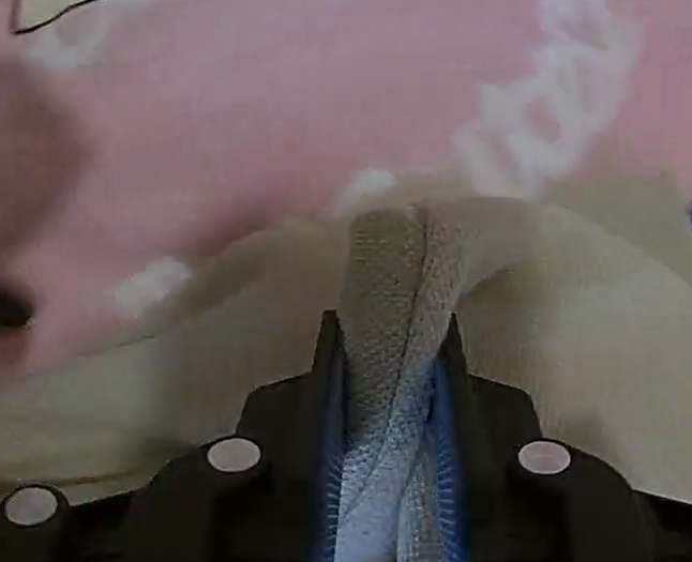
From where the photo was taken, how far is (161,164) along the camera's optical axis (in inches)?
9.42

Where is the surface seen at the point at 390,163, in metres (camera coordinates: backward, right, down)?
(-0.241, 0.016, -0.043)

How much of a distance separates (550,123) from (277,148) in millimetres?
103

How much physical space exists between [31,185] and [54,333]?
60 mm

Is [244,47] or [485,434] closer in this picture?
[485,434]

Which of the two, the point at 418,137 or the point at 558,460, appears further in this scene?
the point at 418,137

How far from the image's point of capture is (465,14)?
0.800 ft

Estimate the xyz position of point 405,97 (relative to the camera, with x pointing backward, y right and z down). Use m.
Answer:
(-0.245, 0.022, -0.069)

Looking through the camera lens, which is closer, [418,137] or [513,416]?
[513,416]

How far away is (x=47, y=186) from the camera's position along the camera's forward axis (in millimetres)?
245

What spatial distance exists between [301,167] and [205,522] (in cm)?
17.7

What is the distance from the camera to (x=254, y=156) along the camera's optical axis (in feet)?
0.775

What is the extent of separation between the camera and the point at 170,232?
237 mm

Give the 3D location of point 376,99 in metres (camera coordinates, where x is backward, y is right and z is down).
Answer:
(-0.246, 0.011, -0.069)

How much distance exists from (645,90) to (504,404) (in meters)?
0.191

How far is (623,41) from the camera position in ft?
0.771

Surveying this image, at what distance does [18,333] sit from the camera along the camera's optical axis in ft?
0.792

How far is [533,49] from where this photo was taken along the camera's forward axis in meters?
0.239

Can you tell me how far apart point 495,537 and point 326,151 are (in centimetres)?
18.5

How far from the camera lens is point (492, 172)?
0.239 metres

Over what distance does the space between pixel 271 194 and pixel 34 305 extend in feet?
0.347
